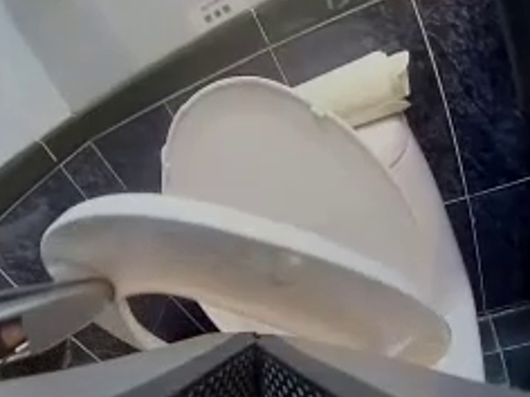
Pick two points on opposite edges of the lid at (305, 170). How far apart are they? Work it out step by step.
True span ≈ 30.8 cm
Edges: (174, 119), (412, 212)
Apparent span = √((412 − 174)² + (212 − 119)²) = 256 px
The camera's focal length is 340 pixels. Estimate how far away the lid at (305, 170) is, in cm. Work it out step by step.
Depth = focal length × true span / apparent span = 340 × 30.8 / 256 = 40.9 cm
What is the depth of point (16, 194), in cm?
52.6
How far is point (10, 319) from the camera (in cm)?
16.4
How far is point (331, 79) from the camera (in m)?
0.474
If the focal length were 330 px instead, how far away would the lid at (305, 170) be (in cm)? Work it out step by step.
Depth = focal length × true span / apparent span = 330 × 30.8 / 256 = 39.7 cm
